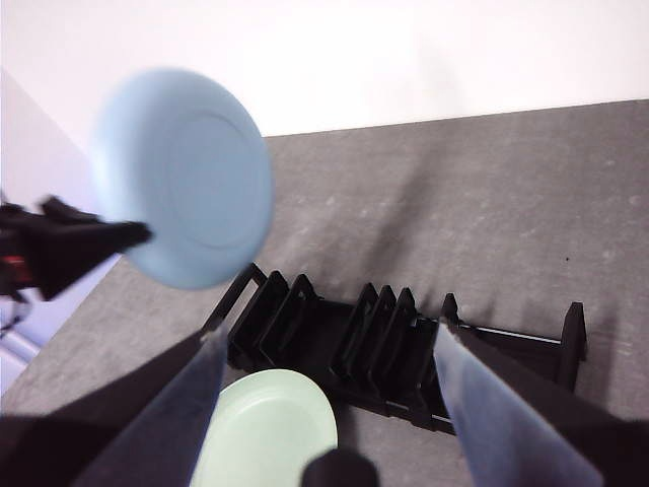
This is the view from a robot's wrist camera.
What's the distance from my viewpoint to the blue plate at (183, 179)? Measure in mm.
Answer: It's 385 mm away.
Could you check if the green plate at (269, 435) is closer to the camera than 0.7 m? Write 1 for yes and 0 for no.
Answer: 1
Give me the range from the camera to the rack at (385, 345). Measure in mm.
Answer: Around 439 mm.
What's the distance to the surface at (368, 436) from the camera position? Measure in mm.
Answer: Around 468 mm.
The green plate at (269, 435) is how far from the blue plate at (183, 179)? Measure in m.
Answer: About 0.302 m.
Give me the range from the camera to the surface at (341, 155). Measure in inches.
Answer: That's 33.4 in.
